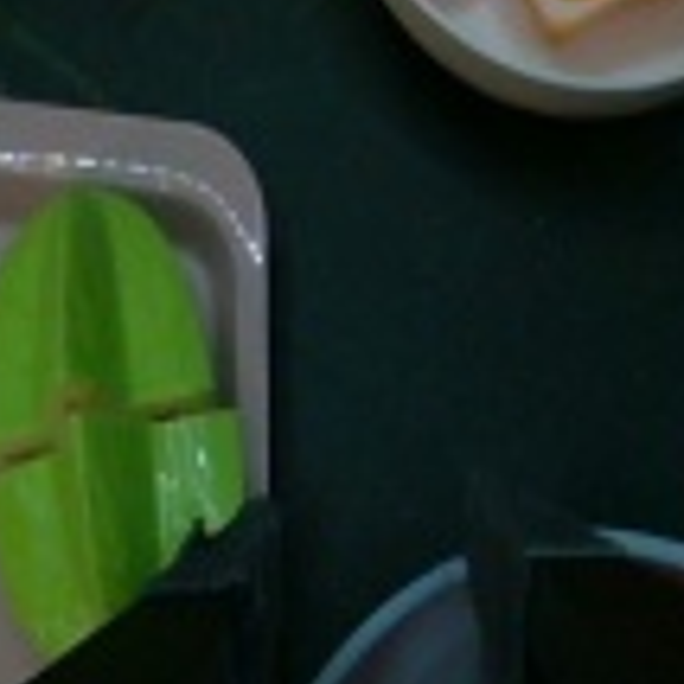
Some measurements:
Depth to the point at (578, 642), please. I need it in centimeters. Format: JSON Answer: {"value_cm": 10.1}
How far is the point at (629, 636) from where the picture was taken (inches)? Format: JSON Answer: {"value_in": 3.8}
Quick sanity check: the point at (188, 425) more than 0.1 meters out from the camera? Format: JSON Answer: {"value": true}
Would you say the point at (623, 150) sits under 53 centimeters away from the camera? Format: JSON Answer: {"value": true}
